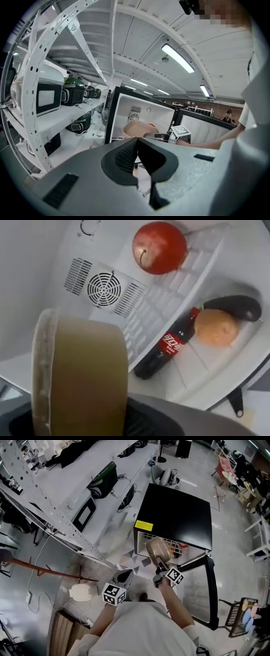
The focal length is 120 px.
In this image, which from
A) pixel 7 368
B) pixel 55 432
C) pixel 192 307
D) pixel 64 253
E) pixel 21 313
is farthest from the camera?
pixel 192 307

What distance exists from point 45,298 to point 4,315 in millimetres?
149

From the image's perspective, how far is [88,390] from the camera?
2.72 inches

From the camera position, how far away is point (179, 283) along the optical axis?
182 millimetres

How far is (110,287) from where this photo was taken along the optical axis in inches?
11.16

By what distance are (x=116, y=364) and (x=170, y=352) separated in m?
0.271

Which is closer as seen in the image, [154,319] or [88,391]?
[88,391]

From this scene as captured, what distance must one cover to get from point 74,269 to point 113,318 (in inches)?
6.28

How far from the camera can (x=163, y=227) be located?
15.1 centimetres

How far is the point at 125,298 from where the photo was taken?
30.8 cm

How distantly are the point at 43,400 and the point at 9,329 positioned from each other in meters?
0.217

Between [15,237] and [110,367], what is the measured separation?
19.9cm

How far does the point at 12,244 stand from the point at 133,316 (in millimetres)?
264

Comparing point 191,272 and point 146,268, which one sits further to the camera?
point 146,268

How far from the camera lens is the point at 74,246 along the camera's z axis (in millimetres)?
232

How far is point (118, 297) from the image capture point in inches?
11.89

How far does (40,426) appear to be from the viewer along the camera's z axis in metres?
0.049

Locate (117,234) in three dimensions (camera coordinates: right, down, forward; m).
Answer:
(-0.022, -0.203, 0.238)

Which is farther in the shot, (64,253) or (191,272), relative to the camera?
(64,253)

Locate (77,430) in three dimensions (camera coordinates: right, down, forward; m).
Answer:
(-0.031, 0.069, 0.062)

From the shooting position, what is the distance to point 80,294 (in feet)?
0.939

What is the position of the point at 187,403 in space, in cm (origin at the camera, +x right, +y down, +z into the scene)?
(12.7, 16.1, 26.5)

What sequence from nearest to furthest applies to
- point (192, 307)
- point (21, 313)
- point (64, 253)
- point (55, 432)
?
point (55, 432) → point (21, 313) → point (64, 253) → point (192, 307)
